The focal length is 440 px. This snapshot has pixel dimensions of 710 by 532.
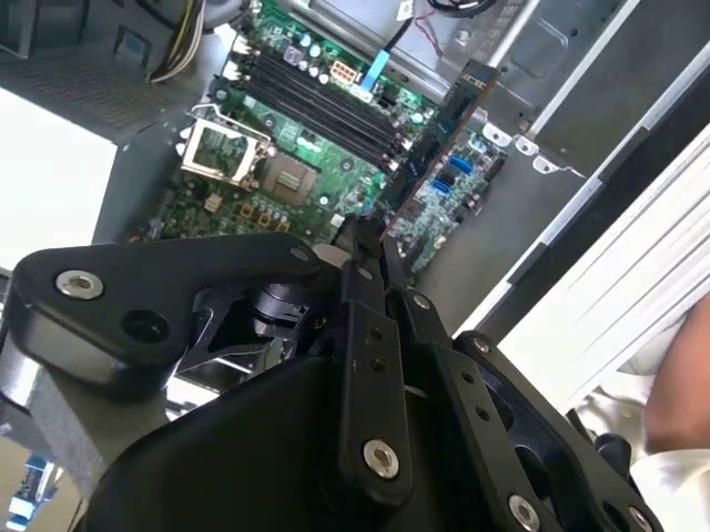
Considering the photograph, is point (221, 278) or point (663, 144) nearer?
point (221, 278)

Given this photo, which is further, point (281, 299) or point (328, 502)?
point (281, 299)

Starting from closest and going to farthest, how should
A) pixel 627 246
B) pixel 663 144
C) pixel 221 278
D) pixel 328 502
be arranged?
1. pixel 328 502
2. pixel 221 278
3. pixel 663 144
4. pixel 627 246

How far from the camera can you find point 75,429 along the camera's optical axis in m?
0.061

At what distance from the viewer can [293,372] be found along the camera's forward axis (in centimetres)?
8.0

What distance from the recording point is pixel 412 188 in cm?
14.9

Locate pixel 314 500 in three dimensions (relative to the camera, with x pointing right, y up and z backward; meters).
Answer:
(-0.005, -0.033, -0.060)

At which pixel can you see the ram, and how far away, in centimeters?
(444, 123), 14.4 centimeters

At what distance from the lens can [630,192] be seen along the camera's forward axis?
0.235 m

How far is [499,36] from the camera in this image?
0.234 meters

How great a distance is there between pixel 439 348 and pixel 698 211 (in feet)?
1.509

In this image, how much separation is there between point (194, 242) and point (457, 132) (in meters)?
0.088

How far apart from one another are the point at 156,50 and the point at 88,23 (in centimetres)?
5.4

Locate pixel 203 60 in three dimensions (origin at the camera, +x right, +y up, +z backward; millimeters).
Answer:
(-122, 167, -354)

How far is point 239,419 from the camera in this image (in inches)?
2.60

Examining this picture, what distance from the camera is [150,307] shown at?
0.236 ft

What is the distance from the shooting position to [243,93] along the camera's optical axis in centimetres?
35.6

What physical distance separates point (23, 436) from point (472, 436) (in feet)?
0.254
